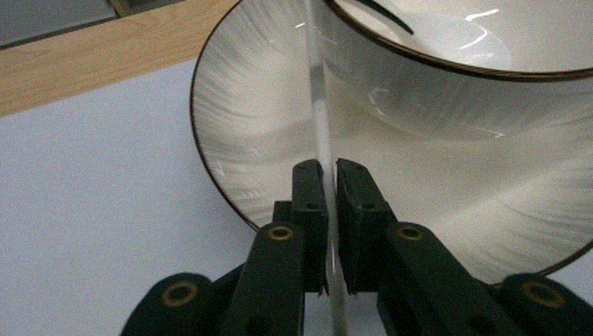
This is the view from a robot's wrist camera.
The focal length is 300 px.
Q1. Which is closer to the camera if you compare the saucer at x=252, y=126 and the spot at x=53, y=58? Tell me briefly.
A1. The saucer at x=252, y=126, I think.

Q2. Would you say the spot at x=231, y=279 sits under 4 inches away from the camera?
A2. yep

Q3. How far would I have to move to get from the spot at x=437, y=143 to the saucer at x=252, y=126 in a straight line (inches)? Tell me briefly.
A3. Best guess: 3.4 inches.

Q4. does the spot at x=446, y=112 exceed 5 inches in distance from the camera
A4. nope

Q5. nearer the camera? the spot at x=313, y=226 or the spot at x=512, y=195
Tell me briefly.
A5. Should be the spot at x=313, y=226.

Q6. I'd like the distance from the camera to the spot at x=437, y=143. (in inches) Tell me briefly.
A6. It's 5.5 inches away.

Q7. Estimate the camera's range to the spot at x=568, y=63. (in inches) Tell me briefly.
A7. Looks like 4.5 inches.

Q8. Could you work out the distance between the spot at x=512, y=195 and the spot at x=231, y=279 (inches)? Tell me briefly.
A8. ~4.7 inches

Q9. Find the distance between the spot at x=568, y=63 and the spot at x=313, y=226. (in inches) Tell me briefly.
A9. I get 4.7 inches.

